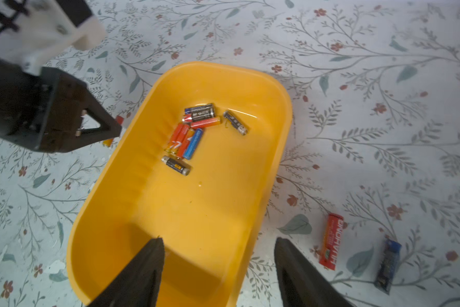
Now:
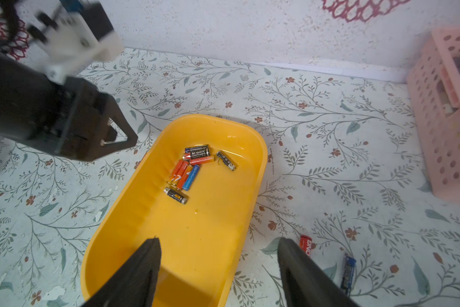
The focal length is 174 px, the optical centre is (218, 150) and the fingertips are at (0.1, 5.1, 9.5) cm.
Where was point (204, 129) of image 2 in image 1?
[207, 84]
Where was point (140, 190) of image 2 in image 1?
[132, 161]
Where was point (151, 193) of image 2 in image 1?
[146, 164]
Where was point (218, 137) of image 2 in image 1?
[225, 94]
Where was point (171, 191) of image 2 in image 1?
[170, 161]
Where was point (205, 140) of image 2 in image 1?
[209, 97]
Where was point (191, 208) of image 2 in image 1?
[194, 180]
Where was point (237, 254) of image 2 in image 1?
[250, 236]
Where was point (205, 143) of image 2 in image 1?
[209, 102]
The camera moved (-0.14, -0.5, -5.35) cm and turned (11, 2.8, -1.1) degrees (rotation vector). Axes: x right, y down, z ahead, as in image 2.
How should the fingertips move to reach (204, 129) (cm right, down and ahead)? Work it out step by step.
Match in image 1: (207, 84)
Lens distortion: small, but non-square pixels can throw off triangulation
Depth ≈ 29.7 cm
Right of the camera ≈ -2.4 cm
Down from the camera ≈ -3.4 cm
Offset = (right, down, depth) - fingertips = (-2.4, -3.4, 29.7) - (0.1, 5.1, 9.5) = (-2.5, -8.5, 20.2) cm
If I closed now, would that point be between the fingertips? no
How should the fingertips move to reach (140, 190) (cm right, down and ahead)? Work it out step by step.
Match in image 1: (132, 161)
Lens distortion: small
With the camera's turn undone = (132, 161) rotated by (-11, -2.8, 1.1) degrees = (118, 194)
Parallax in x = 118 - 140 = -22 px
Pixels from centre = 118 - 218 = -100 px
Depth = (focal length · move right - pixels from centre · move ahead) / parallax = (174 · (-0.14) - (-100) · (-5.35)) / (-22) = (-24.36 - 535) / (-22) = -559.36 / (-22) = 25.4 cm
Right of the camera ≈ -11.4 cm
Down from the camera ≈ 5.4 cm
Offset = (right, down, depth) - fingertips = (-11.4, 5.4, 25.4) - (0.1, 5.1, 9.5) = (-11.5, 0.3, 15.9) cm
If I closed now, would that point be between the fingertips? no
